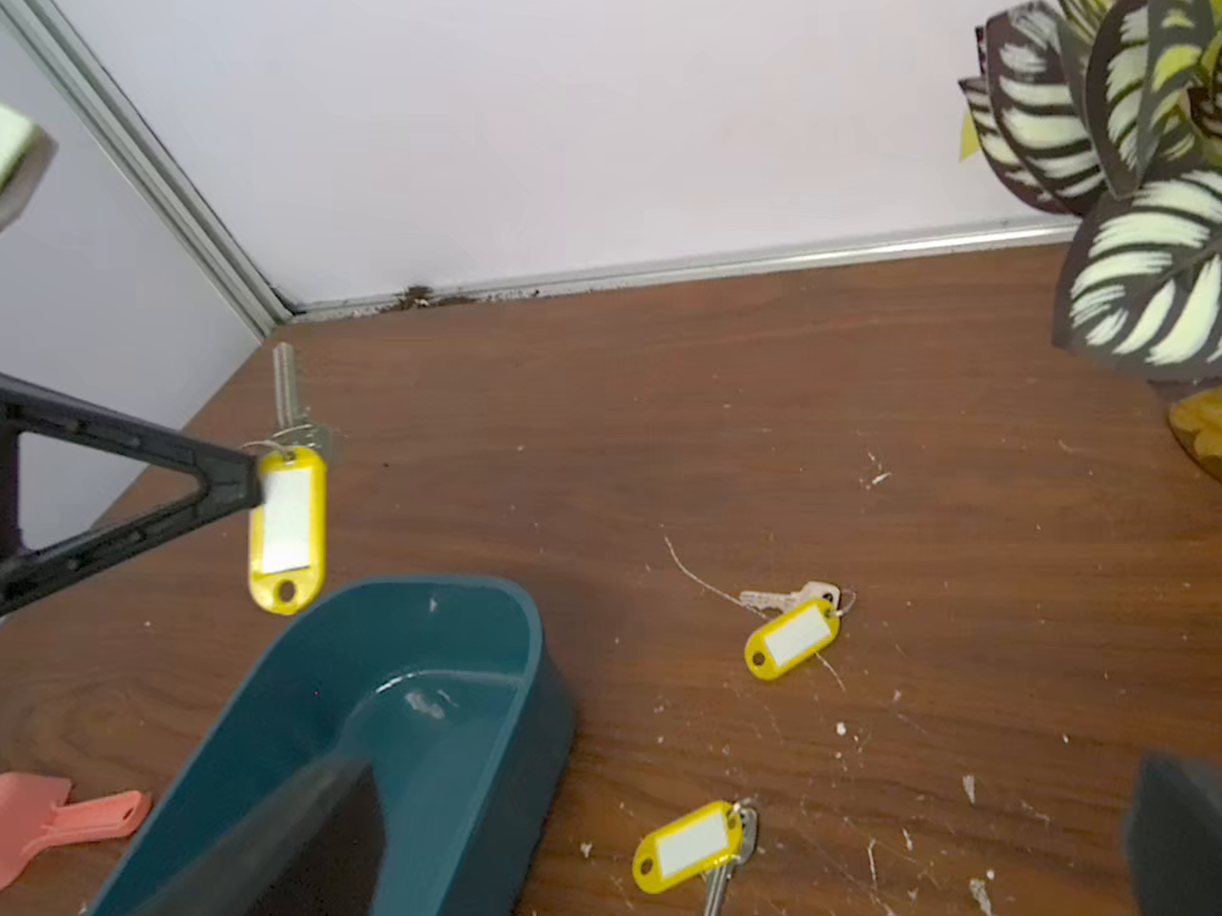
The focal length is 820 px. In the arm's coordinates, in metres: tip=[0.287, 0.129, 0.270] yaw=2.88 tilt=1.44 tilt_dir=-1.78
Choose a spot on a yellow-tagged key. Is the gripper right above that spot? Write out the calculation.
Yellow-tagged key: at (289, 538)
Where the gripper would land: below the image
Error right in the image ~ -0.170 m
Error up in the image ~ 0.133 m
Image right, in the arm's axes = (cos(yaw), sin(yaw)) = (cos(2.88), sin(2.88)) = (-0.966, 0.259)
Image up, in the arm's axes = (-sin(yaw), cos(yaw)) = (-0.259, -0.966)
Move = error right * image right + error up * image up = -0.170 * (-0.966, 0.259) + 0.133 * (-0.259, -0.966) = (0.130, -0.173) m
New position = tip + move = (0.287, 0.129) + (0.130, -0.173) = (0.417, -0.044) m
Length of the move = sqrt(0.130**2 + (-0.173)**2) = 0.216 m
Lined up (within 0.02 m)? 0.216 >= 0.02, so no
